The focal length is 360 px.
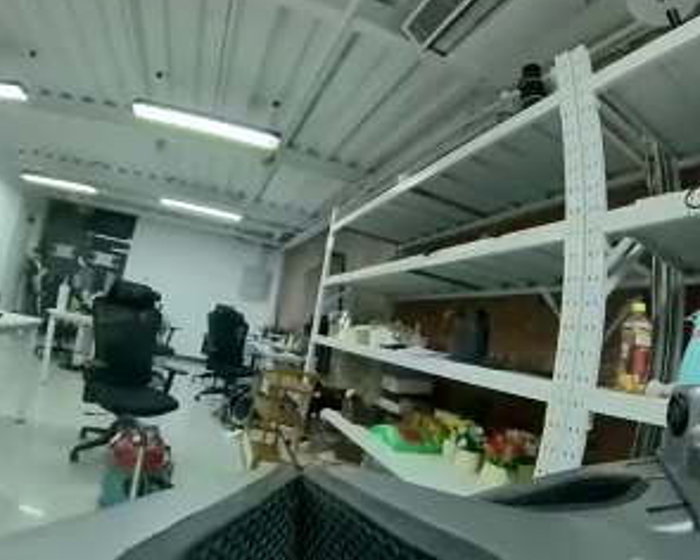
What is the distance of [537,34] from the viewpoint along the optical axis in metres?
1.497

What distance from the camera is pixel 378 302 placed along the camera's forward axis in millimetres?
3055

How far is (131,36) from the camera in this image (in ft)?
6.764

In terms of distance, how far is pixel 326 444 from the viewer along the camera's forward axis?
2224mm

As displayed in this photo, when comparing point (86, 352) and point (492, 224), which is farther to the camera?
point (86, 352)

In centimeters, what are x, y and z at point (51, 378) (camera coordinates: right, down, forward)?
(-308.9, 102.8, 291.6)

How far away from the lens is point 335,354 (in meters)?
3.431

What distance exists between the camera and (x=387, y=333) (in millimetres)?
1934

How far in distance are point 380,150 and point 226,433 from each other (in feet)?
10.106

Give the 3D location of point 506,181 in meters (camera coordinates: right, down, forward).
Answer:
(0.730, -0.455, 1.623)

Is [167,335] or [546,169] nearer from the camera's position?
[546,169]

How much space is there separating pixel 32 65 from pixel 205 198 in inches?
123.54

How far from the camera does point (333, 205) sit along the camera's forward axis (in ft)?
17.513

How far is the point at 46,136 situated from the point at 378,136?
4.233 m

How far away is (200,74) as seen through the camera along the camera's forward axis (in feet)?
8.329

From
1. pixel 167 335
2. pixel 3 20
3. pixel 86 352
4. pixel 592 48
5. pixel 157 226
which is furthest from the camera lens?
pixel 157 226

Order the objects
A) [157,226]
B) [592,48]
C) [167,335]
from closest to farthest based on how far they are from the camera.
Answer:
[592,48] < [167,335] < [157,226]

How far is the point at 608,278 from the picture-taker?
2.799ft

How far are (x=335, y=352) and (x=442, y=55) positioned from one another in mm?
2596

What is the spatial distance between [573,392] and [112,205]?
6.267 m

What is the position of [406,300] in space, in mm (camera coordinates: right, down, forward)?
(437, 153, 2771)

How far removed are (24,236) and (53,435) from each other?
4763 mm

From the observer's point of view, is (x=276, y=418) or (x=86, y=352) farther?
(x=86, y=352)
